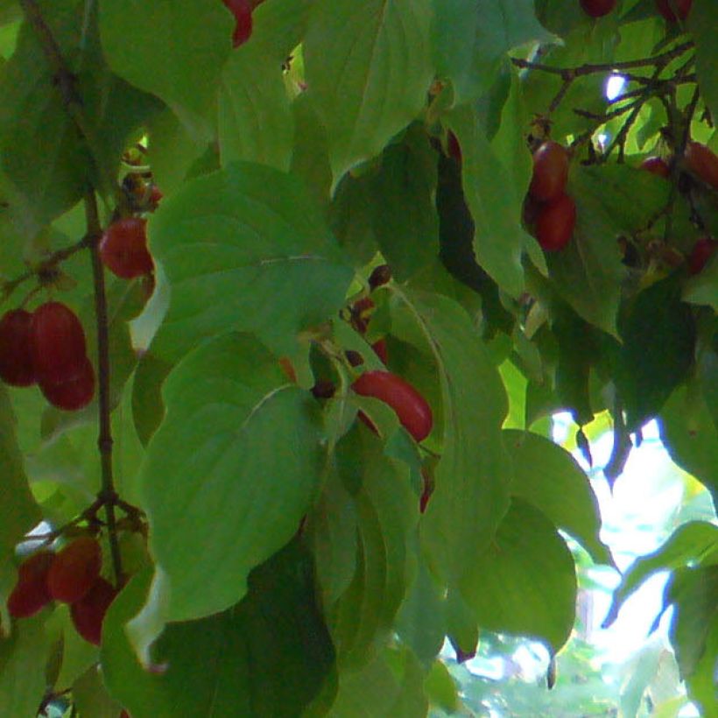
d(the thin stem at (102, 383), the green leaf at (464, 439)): 8.4 cm
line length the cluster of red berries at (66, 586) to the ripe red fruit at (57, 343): 5.4 cm
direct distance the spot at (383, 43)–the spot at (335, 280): 6.1 cm
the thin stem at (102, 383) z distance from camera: 37.6 cm
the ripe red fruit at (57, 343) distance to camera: 38.0 cm
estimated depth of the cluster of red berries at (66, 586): 37.1 cm
